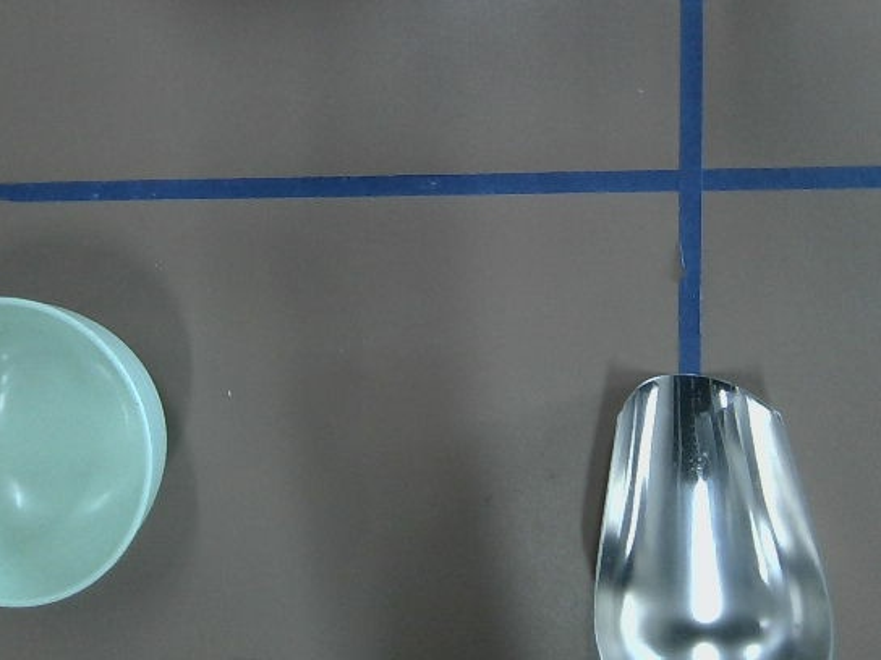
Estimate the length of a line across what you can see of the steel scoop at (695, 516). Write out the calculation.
Physical size ≈ 9.0 cm
Edges: (603, 516), (810, 516)
Apparent size = 810 − 603 = 207 px
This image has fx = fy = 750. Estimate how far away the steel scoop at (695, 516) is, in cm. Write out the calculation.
Distance from the camera = focal length × physical size ÷ apparent size = 750 × 9.0 ÷ 207 = 32.6 cm
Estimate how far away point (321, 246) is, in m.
0.364
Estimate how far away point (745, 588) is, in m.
0.323
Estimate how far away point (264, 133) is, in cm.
36.6
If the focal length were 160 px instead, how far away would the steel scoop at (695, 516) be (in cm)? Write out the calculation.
Distance from the camera = focal length × physical size ÷ apparent size = 160 × 9.0 ÷ 207 = 7.0 cm
